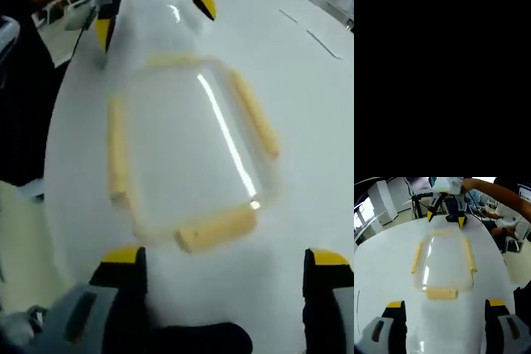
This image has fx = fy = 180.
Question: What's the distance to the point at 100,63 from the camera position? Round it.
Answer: About 9 inches

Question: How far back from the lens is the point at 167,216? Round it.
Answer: About 6 inches

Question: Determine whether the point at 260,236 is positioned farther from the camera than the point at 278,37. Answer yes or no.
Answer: No

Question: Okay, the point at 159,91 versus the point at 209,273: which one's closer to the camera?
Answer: The point at 209,273

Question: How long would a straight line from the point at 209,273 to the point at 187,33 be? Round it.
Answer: About 14 inches

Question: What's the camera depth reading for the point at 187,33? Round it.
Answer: About 9 inches

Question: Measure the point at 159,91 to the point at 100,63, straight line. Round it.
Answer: About 6 inches

